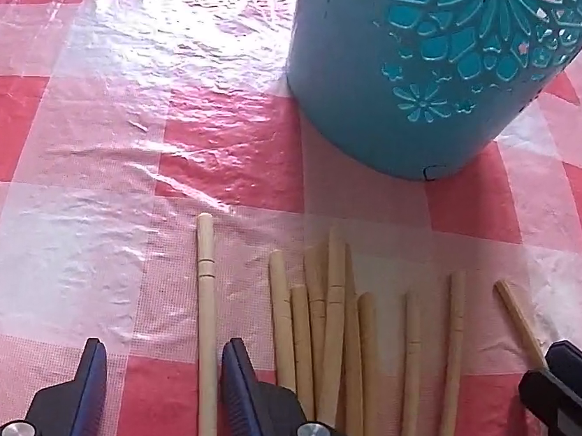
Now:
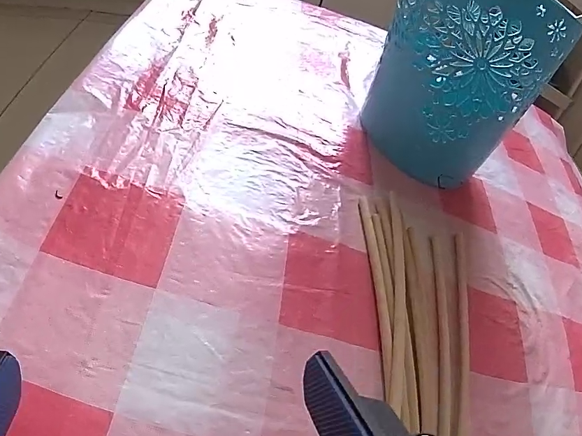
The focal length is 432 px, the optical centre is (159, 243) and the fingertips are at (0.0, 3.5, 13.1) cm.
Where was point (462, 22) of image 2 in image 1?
out of view
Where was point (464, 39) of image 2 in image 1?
out of view
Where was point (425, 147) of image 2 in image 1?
[396, 128]
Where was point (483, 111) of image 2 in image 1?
[503, 68]
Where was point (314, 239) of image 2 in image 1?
[173, 367]
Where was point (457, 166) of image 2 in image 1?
[456, 151]
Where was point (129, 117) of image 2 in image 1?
out of view
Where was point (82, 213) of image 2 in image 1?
out of view
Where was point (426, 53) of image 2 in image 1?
out of view
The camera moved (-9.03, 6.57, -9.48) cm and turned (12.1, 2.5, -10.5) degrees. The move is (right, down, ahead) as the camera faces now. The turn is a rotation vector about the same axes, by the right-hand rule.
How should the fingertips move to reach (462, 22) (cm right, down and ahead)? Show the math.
In image 1: out of view, so can't triangulate
Depth by eye ≈ 16.5 cm
Right of the camera ≈ 16.2 cm
Down from the camera ≈ -11.8 cm
From the fingertips = (right, down, depth) - fingertips = (16.2, -11.8, 16.5) - (0.0, 3.5, 13.1) = (16.2, -15.3, 3.4) cm
Would the fingertips close on that exact spot? no
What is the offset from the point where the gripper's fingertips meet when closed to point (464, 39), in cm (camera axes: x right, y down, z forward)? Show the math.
In image 1: out of view, so can't triangulate
Depth by eye ≈ 17.0 cm
Right of the camera ≈ 16.6 cm
Down from the camera ≈ -11.0 cm
From the fingertips = (right, down, depth) - fingertips = (16.6, -11.0, 17.0) - (0.0, 3.5, 13.1) = (16.6, -14.5, 3.9) cm
Would the fingertips close on that exact spot? no
